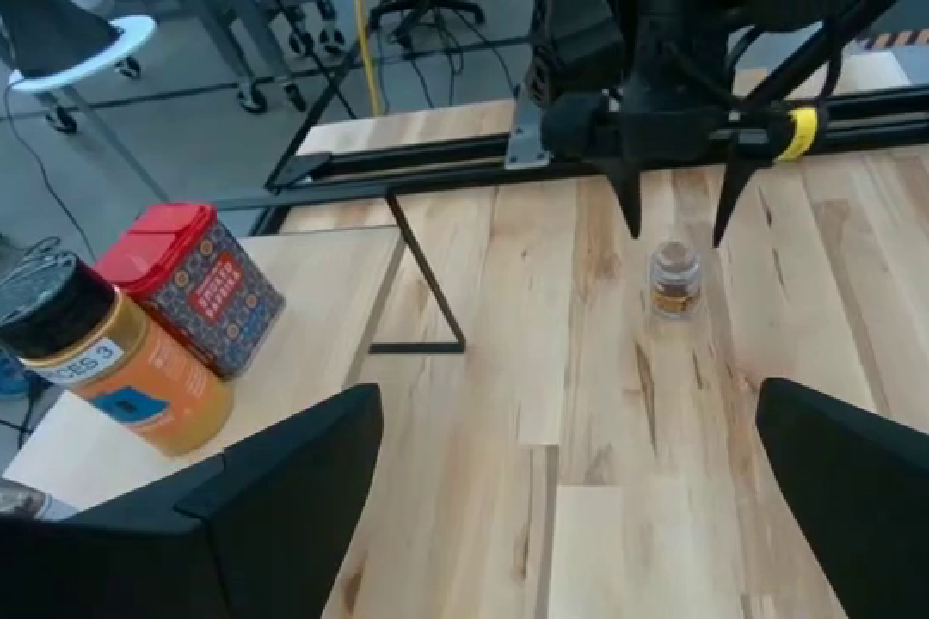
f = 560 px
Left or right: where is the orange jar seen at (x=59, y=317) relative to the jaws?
Left, no doubt.
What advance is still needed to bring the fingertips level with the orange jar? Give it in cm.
11.4 centimetres from the fingertips.
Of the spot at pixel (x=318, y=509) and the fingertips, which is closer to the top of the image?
The fingertips are closer to the top edge than the spot at pixel (x=318, y=509).
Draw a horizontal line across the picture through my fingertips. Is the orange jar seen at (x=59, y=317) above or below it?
In the picture, the orange jar seen at (x=59, y=317) is above the fingertips.
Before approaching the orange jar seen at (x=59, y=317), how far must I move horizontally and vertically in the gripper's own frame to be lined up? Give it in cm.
Go 20.0 centimetres to the left and 2.2 centimetres down.
